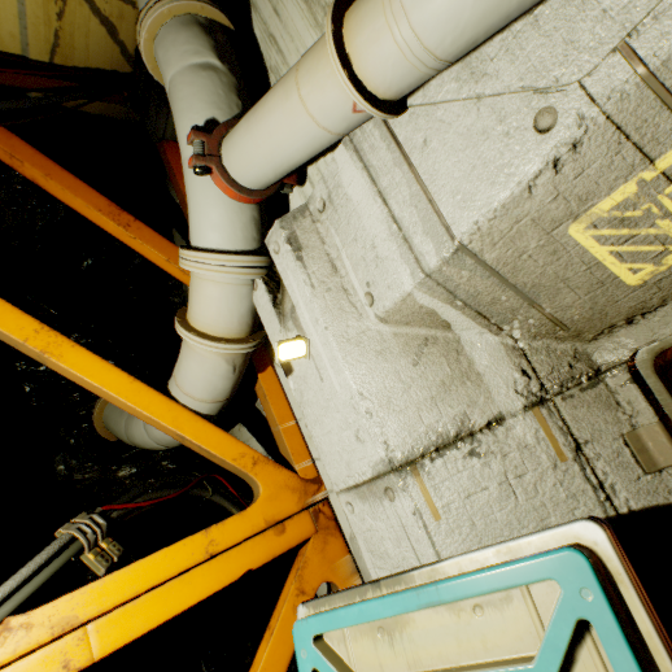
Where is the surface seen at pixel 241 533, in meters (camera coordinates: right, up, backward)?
(-0.66, -1.42, -2.98)

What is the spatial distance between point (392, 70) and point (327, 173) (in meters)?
0.78

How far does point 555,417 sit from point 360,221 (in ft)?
4.41

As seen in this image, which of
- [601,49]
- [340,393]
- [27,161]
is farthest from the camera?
[27,161]

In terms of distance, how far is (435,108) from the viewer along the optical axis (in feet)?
5.51

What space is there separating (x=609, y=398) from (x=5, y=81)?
538 centimetres

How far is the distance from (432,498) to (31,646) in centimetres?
226

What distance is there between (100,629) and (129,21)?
5.01 m

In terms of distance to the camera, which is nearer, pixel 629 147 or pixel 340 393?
pixel 629 147

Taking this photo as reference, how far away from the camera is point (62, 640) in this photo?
2.32 meters

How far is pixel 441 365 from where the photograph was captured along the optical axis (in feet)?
6.76

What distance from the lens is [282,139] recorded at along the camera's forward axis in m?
2.09

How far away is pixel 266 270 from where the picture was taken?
285 centimetres

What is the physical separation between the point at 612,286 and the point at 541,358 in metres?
0.45

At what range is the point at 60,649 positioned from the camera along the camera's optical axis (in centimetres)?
230

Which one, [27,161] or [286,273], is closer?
[286,273]

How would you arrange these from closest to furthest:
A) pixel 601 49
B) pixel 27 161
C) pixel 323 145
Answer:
pixel 601 49 → pixel 323 145 → pixel 27 161

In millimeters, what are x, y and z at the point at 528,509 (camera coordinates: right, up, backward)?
(890, -798, -1825)

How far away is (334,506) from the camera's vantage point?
11.1 feet

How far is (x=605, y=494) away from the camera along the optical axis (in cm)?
173

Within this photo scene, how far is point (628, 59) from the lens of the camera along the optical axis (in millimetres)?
1148

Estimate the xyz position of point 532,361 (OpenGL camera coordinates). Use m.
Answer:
(0.94, -0.12, -1.91)

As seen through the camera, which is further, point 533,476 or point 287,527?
point 287,527
